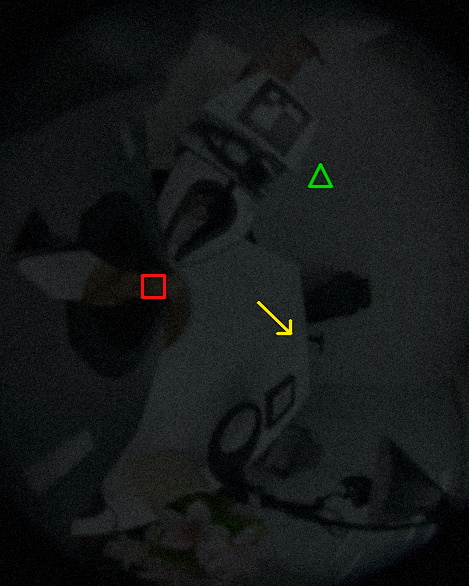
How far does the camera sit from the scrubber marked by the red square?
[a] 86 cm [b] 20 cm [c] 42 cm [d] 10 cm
d
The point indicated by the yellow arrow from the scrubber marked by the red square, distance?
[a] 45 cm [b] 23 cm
a
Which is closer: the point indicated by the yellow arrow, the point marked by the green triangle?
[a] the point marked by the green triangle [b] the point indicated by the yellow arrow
b
